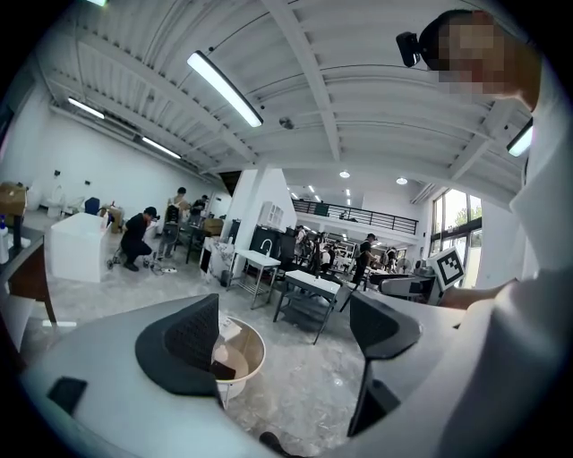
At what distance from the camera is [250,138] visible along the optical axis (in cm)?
239.4

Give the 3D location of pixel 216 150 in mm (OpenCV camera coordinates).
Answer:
(-1921, -2109, 3121)

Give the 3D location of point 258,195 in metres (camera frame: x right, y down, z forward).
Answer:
(-0.610, -0.696, 2.770)

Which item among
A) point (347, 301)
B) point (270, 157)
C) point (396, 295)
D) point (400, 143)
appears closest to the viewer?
point (396, 295)

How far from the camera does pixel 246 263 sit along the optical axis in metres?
2.816

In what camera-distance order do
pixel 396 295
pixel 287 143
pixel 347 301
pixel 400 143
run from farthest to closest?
pixel 287 143
pixel 347 301
pixel 400 143
pixel 396 295

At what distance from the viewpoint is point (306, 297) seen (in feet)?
6.541

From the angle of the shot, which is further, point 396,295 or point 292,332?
point 292,332

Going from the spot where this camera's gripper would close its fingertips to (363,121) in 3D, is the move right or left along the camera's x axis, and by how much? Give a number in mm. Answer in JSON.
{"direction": "right", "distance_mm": 975}

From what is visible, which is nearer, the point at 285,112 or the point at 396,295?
the point at 396,295

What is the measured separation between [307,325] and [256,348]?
1.334m

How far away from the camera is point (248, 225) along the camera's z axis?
8.945ft

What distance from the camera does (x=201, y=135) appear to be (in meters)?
2.468

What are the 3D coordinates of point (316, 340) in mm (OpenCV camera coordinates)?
(374, 1438, 1417)

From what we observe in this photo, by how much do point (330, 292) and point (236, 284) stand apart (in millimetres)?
1982

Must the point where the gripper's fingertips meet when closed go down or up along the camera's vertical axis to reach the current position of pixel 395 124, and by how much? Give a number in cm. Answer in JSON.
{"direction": "up", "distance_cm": 134.8}

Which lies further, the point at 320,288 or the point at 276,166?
the point at 276,166

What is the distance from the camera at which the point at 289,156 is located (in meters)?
2.570

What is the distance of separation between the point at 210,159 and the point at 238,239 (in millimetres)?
2939

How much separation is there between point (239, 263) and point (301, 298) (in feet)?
4.766

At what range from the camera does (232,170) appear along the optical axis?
11.889ft

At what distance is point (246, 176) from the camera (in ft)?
11.539

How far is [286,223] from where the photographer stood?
18.006 ft

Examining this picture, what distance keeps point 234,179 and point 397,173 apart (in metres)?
4.407

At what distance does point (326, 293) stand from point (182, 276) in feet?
8.226

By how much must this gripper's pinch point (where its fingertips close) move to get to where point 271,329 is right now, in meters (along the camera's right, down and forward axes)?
(-0.216, 1.314, 1.452)

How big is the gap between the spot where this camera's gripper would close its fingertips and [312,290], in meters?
1.697
